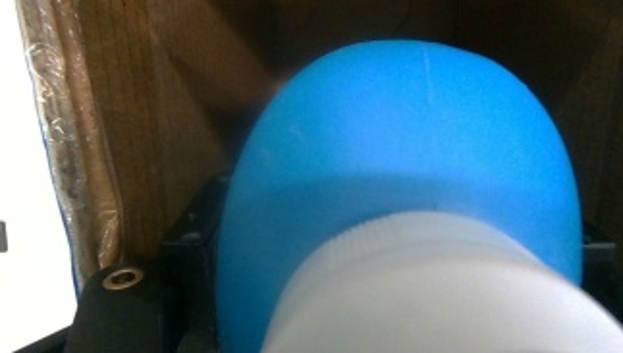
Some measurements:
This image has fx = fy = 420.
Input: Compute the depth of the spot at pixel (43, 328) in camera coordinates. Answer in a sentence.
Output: It's 28.9 cm away.
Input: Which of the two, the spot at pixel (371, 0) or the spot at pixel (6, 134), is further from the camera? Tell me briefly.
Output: Farther: the spot at pixel (6, 134)
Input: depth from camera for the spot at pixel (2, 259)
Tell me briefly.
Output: 28.1 cm from the camera.
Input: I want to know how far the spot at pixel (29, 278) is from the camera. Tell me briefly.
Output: Somewhere near 28.2 cm.
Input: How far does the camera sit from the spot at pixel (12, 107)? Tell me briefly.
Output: Maybe 25.4 cm.
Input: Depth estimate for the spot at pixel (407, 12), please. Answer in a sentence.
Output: It's 21.1 cm away.
